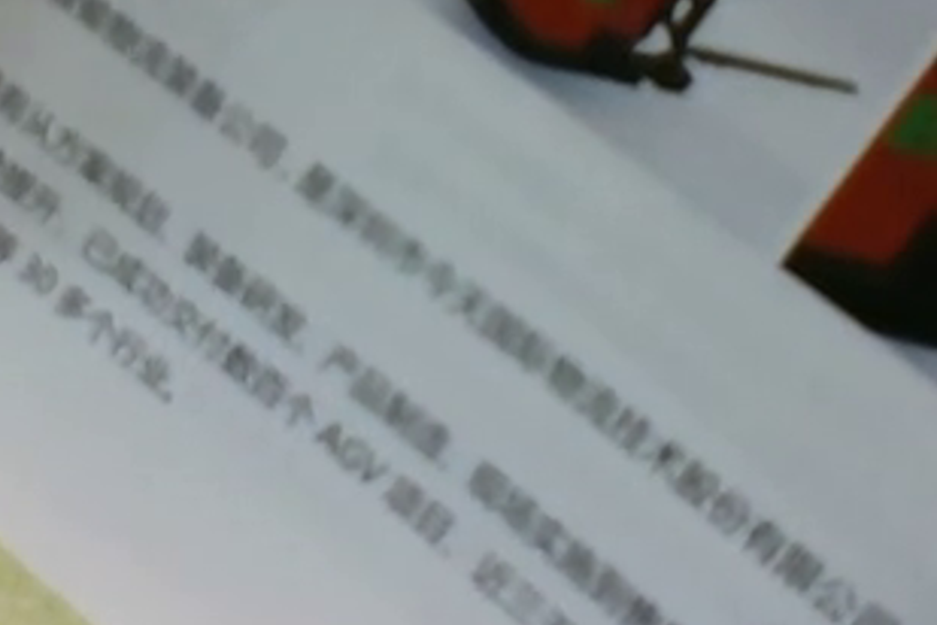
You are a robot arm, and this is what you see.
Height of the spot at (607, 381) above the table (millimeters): 0
